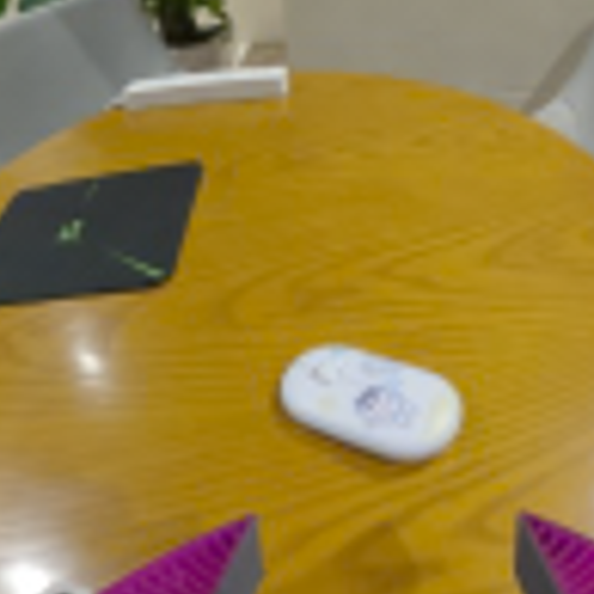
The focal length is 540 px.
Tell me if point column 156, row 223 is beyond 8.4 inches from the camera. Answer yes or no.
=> yes
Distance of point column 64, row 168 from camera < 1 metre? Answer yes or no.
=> yes
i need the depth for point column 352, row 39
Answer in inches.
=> 42.4 inches
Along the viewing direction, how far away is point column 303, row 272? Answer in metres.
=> 0.412 metres
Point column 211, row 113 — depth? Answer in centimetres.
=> 66.7 centimetres
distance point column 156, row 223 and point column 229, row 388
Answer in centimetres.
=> 21.1 centimetres
